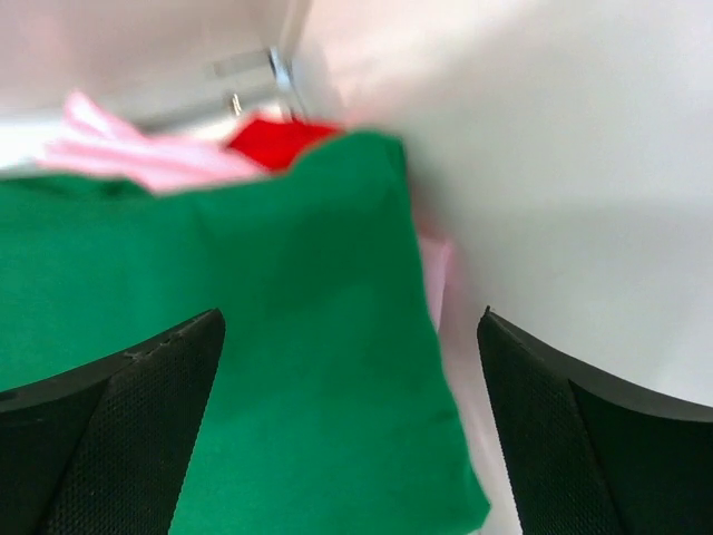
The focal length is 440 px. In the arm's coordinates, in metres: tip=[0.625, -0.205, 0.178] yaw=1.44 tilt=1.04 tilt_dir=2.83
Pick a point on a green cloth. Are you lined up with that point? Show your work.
Green cloth: at (330, 435)
Where the gripper would land, going straight down: (311, 322)
Error right in the picture ≈ 0.012 m
Error up in the picture ≈ -0.057 m
Picture right, in the arm's axes = (cos(yaw), sin(yaw)) = (cos(1.44), sin(1.44)) = (0.130, 0.991)
Picture up, in the arm's axes = (-sin(yaw), cos(yaw)) = (-0.991, 0.130)
Move = error right × picture right + error up × picture up = 0.012 × (0.130, 0.991) + (-0.057) × (-0.991, 0.130) = (0.058, 0.004) m
Target = tip + move = (0.625, -0.205) + (0.058, 0.004) = (0.683, -0.201) m
Length of the move = √(0.058² + 0.004²) = 0.058 m
Lined up (within 0.02 m)? 0.058 ≥ 0.02, so no
